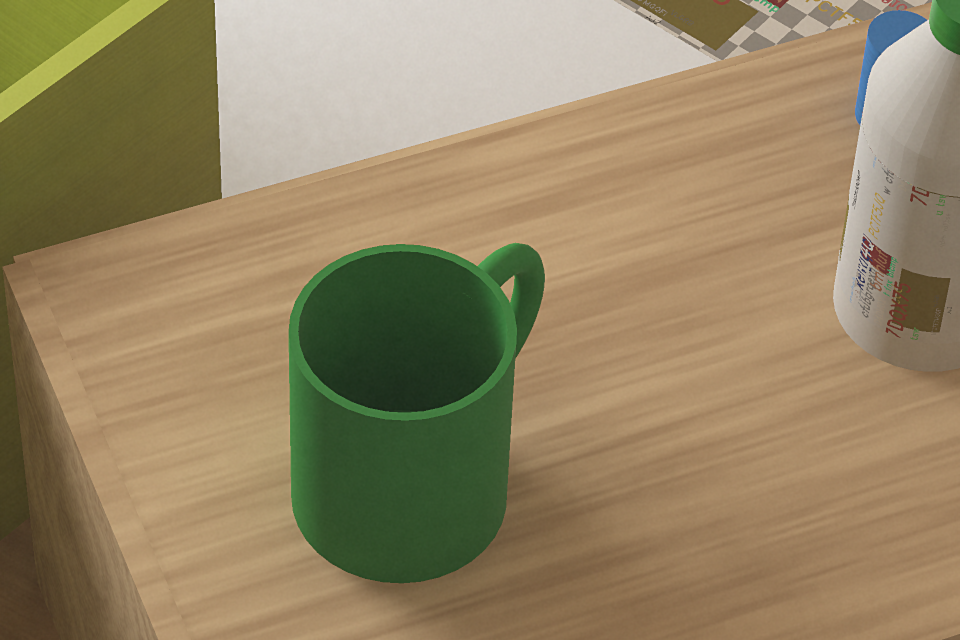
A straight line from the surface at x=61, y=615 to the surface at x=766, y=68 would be 0.33m long.
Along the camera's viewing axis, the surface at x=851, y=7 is 2.79m out.
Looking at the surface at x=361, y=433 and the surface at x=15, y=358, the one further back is the surface at x=15, y=358.
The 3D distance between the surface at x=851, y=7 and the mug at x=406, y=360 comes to 1.68m.
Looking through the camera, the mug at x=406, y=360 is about 1.16m away.
